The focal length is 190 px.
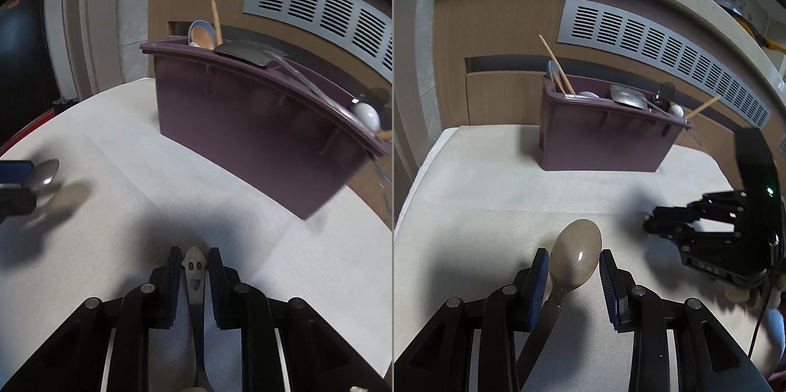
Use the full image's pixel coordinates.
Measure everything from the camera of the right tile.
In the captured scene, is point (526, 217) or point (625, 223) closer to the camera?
point (526, 217)

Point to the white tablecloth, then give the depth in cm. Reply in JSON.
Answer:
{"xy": [485, 211], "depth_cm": 17.4}

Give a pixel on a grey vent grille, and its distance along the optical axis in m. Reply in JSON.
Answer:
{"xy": [665, 55], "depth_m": 0.238}

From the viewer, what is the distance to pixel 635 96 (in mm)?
184

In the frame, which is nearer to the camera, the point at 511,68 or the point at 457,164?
the point at 457,164

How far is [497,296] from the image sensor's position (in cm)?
6.6

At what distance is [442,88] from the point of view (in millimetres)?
209

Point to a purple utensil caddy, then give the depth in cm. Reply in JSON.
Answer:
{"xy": [603, 142], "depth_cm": 22.0}

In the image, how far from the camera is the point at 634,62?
9.85 inches

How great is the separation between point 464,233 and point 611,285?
146mm

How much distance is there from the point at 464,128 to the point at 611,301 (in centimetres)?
32.4

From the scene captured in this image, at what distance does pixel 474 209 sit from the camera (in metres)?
0.17

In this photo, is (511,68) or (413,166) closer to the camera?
(413,166)

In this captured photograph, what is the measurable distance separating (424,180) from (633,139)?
264mm

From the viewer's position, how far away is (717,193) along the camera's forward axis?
0.19 m

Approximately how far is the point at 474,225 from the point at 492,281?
0.06 metres

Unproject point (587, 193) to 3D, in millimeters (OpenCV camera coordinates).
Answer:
(-3, -3, 228)

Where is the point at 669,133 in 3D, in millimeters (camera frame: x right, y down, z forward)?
(107, -83, 231)

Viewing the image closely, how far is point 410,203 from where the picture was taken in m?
0.14

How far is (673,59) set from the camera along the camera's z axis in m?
0.24

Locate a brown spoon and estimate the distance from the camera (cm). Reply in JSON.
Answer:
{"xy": [576, 253], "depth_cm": 11.7}
